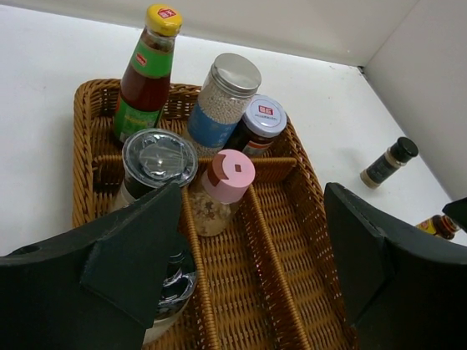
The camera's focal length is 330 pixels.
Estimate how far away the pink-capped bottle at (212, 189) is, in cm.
35.1
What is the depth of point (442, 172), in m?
0.758
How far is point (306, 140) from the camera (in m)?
0.598
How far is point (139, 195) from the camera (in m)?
0.273
